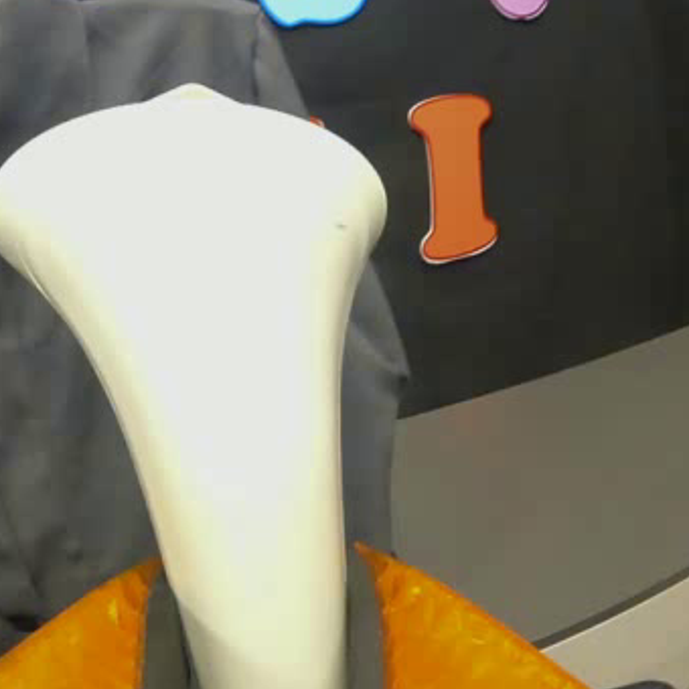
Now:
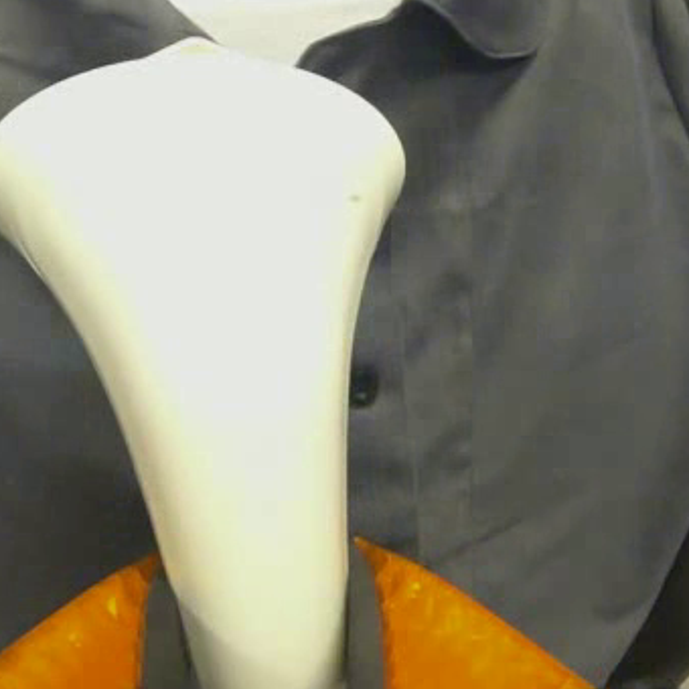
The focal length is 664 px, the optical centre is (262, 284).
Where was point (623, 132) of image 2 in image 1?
hidden
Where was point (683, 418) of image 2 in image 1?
hidden
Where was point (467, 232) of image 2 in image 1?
out of view
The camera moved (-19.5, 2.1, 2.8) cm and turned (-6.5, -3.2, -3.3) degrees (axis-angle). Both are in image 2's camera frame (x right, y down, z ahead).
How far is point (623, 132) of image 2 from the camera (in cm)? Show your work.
Same point in image 1: hidden, so can't triangulate
Estimated depth: about 27.5 cm
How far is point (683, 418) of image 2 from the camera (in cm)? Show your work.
Same point in image 1: hidden, so can't triangulate
Estimated depth: about 30.9 cm
